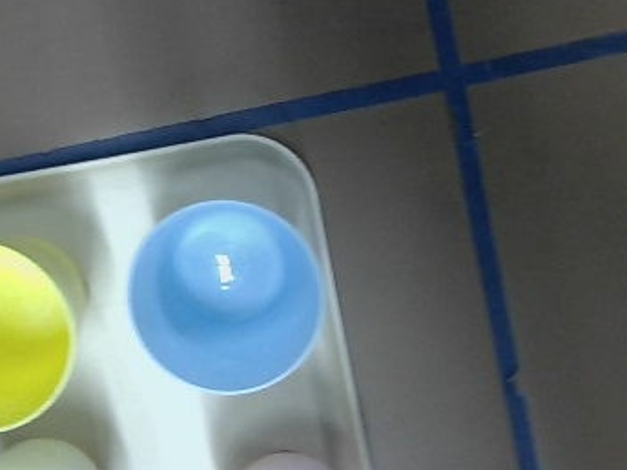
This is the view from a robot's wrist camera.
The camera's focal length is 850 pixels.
From the viewpoint of this photo, the point at x=8, y=64 is 37.9 centimetres away.
The point at x=480, y=332 and the point at x=389, y=379 sit about 4.8 centimetres from each other.
A string stretched from the point at x=104, y=336 to the point at x=8, y=64 would measure 13.3 centimetres.
